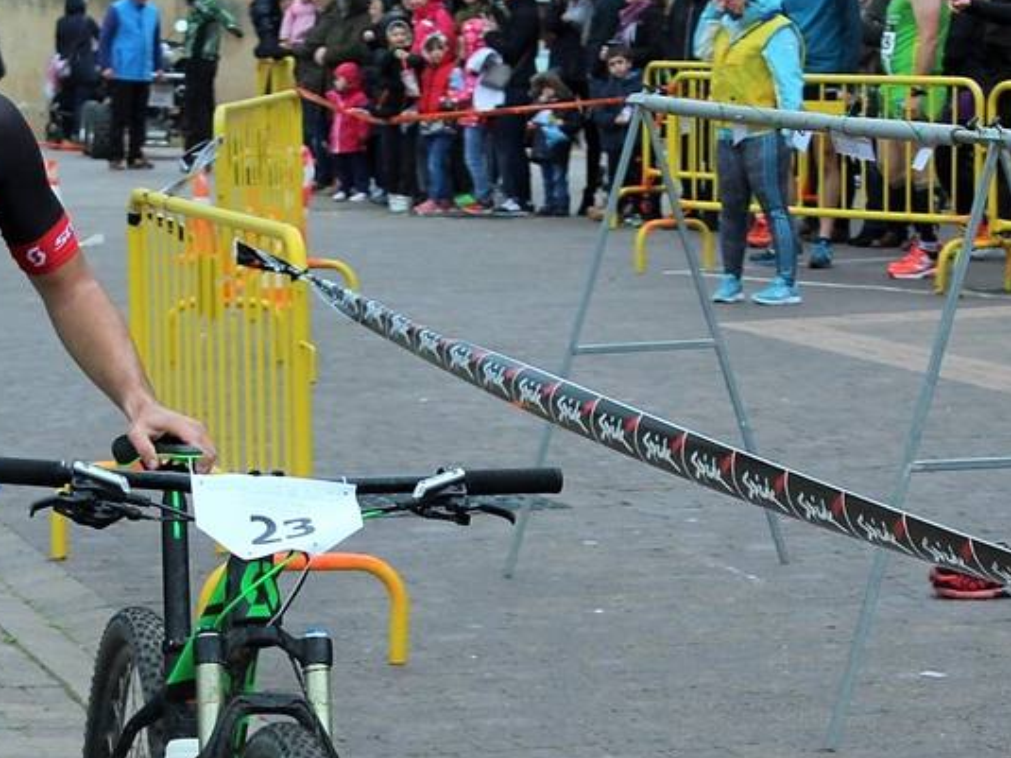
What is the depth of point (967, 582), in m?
10.062
